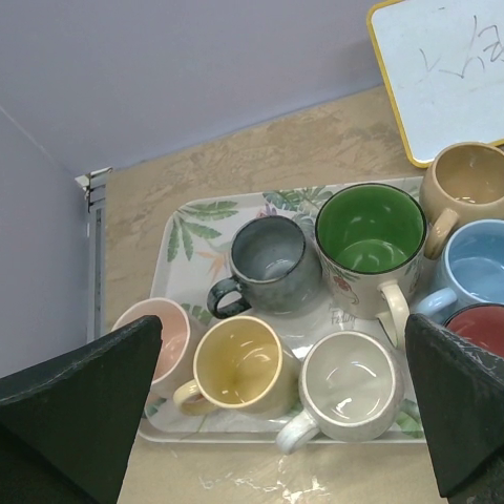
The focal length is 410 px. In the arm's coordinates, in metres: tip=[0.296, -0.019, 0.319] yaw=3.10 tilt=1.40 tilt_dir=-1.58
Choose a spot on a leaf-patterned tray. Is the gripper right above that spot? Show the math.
Leaf-patterned tray: at (173, 236)
Spot straight below the gripper: (342, 426)
Error right in the image ≈ -0.224 m
Error up in the image ≈ 0.261 m
Image right, in the arm's axes = (cos(yaw), sin(yaw)) = (cos(3.10), sin(3.10)) = (-0.999, 0.042)
Image up, in the arm's axes = (-sin(yaw), cos(yaw)) = (-0.042, -0.999)
Move = error right · image right + error up · image up = -0.224 · (-0.999, 0.042) + 0.261 · (-0.042, -0.999) = (0.213, -0.270) m
Target = tip + move = (0.296, -0.019) + (0.213, -0.270) = (0.509, -0.289) m
Distance to move = √(0.213² + (-0.270)²) = 0.344 m
Lined up (within 0.02 m)? 0.344 ≥ 0.02, so no
